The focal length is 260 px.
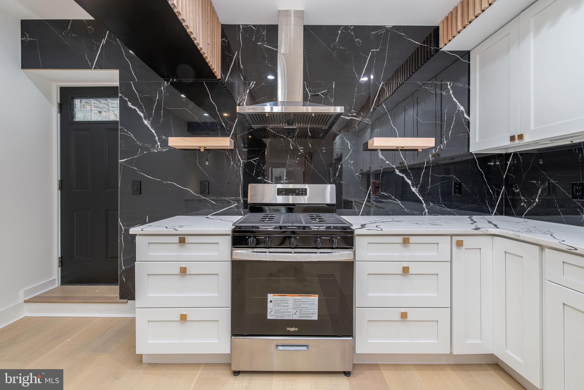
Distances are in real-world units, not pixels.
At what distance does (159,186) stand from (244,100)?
1.04 meters

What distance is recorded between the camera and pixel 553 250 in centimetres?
124

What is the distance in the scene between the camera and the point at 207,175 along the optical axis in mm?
2279

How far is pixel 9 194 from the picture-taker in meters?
2.14

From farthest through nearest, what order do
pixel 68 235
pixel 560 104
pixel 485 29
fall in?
pixel 68 235, pixel 485 29, pixel 560 104

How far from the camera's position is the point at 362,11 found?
6.81 feet

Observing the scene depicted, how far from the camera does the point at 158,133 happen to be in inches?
89.7

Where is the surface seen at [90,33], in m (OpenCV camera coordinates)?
(-1.73, -1.38, 2.26)

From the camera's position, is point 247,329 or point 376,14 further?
point 376,14

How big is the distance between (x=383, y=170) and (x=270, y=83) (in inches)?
47.9

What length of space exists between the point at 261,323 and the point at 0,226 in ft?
7.38

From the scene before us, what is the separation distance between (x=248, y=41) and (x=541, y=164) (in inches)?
96.0

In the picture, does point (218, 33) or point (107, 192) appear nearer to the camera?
point (218, 33)

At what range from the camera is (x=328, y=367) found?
1.56 m

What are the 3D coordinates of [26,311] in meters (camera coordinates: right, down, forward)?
(-2.26, 1.00, 2.25)

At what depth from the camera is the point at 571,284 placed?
1.15 m

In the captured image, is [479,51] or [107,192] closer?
[479,51]

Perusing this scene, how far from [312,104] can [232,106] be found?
0.73 m

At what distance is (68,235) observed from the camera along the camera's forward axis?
2605 millimetres

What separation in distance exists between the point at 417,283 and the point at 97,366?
2041mm

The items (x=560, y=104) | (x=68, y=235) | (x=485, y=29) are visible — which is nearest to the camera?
(x=560, y=104)

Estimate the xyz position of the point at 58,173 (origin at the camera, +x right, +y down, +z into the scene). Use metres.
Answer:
(-2.28, -0.21, 2.58)

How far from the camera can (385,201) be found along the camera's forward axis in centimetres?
227
